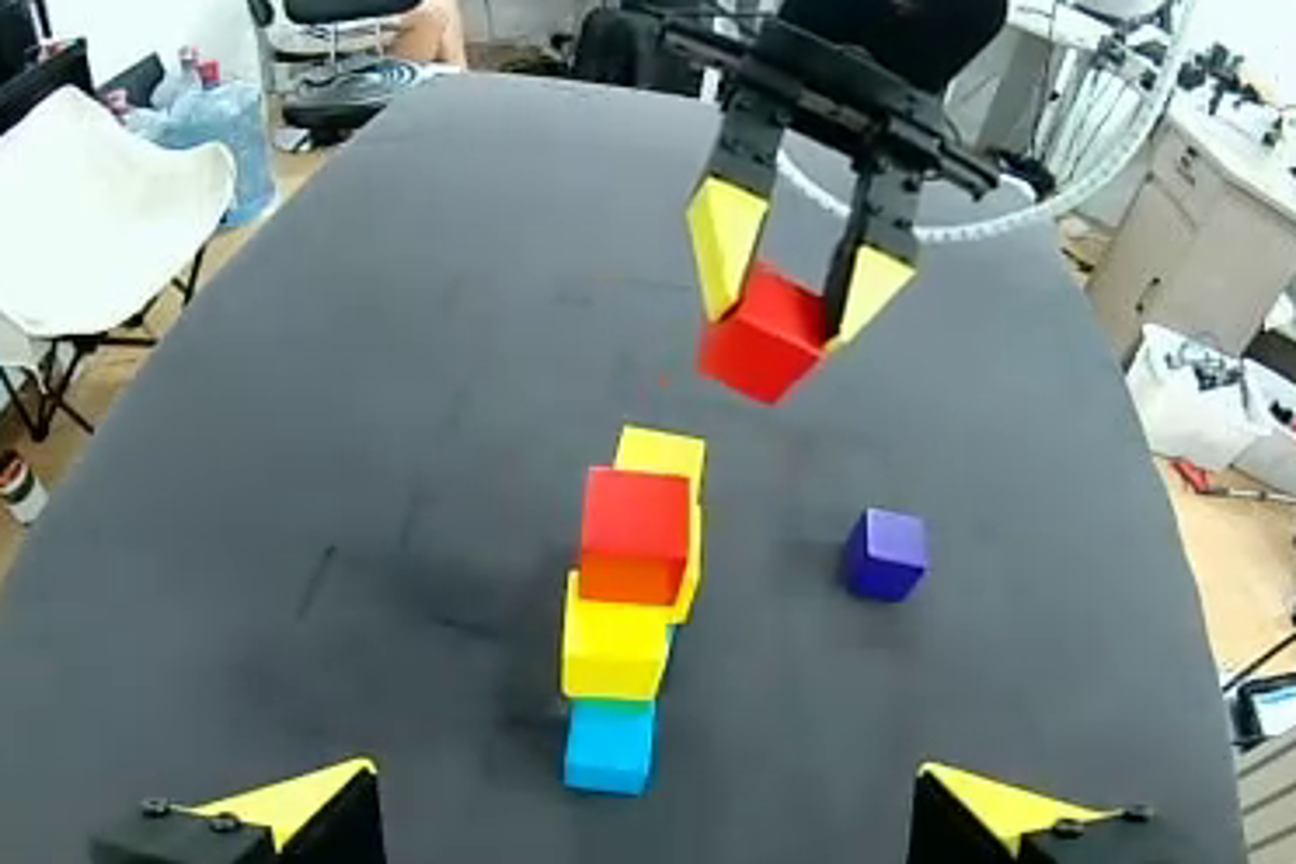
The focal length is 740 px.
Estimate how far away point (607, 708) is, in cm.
26.1
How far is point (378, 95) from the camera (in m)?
1.188
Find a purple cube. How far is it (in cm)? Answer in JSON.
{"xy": [883, 559], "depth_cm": 32.3}
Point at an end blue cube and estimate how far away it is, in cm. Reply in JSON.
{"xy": [614, 733], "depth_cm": 25.7}
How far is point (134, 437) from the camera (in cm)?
34.8
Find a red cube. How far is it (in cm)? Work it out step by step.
Position in the image: (635, 510)
Endpoints: (631, 600), (639, 475)
Apparent size = sqrt((639 - 631)^2 + (600 - 475)^2) = 125 px
Real size: about 3.7 cm
Distance = focal length * real size / apparent size = 740 * 3.7 / 125 = 21.9 cm
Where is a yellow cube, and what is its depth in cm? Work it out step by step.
Position in the image: (614, 639)
Endpoints: (566, 635), (667, 643)
Apparent size = sqrt((667 - 566)^2 + (643 - 635)^2) = 101 px
Real size: about 3.0 cm
Distance = focal length * real size / apparent size = 740 * 3.0 / 101 = 22.0 cm
